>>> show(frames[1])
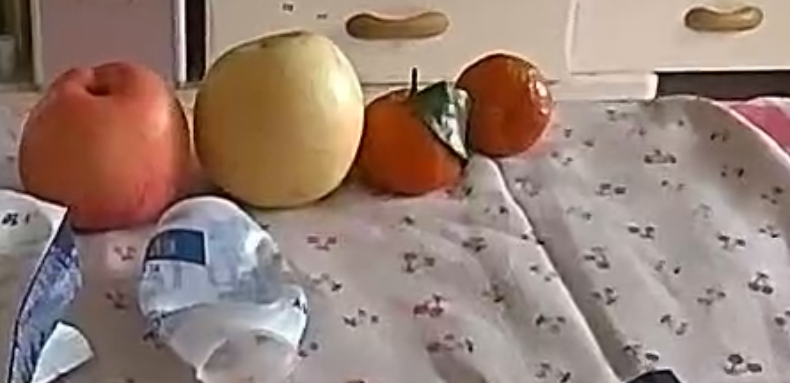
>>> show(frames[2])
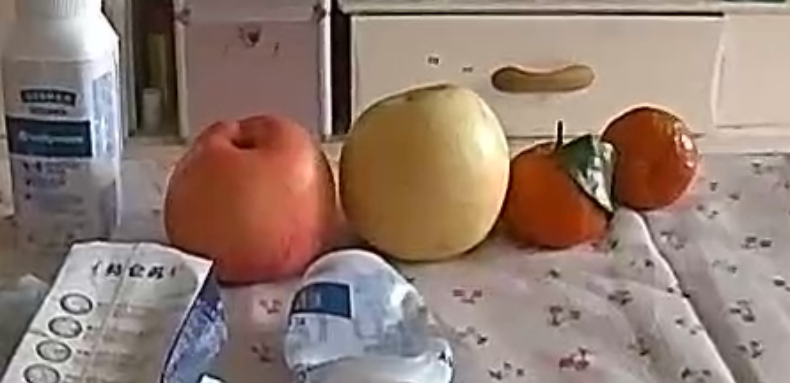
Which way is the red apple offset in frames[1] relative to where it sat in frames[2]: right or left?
Left.
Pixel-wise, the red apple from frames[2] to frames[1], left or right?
Left.
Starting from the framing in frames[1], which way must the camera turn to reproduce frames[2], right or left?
Left.
